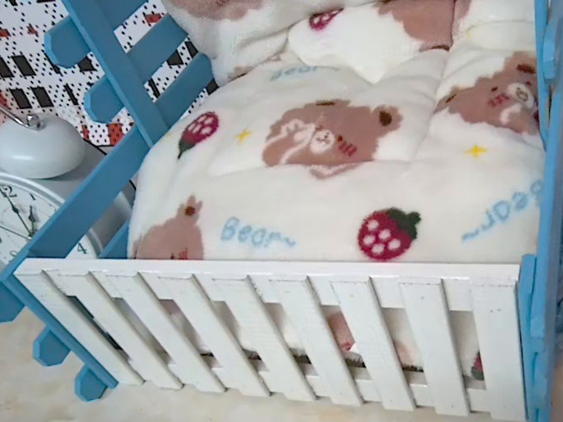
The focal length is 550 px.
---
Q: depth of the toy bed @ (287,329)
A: About 0.290 meters.
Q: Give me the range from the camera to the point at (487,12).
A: 0.366 meters, roughly.
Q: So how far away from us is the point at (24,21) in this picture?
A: It's 0.660 meters away.
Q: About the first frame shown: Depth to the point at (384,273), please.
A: 0.236 meters from the camera.
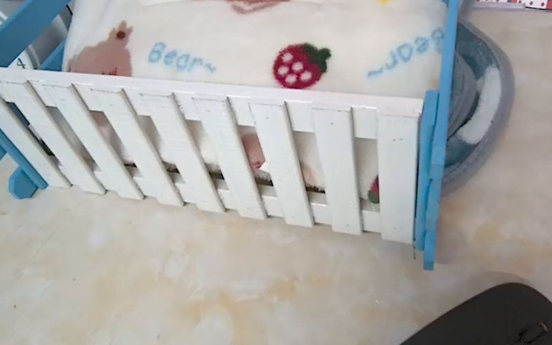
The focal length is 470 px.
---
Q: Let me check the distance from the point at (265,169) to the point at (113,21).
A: approx 0.164 meters
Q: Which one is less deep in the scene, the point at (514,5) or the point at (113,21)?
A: The point at (113,21), by the look of it.
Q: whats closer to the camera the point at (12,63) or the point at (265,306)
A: The point at (265,306), I think.
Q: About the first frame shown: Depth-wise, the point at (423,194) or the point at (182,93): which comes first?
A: Closer: the point at (423,194)
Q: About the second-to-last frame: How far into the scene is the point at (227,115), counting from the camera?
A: 0.407 meters or so.
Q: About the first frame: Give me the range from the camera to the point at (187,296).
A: Around 0.296 meters.
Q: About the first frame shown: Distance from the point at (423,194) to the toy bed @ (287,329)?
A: Straight line: 0.098 meters.
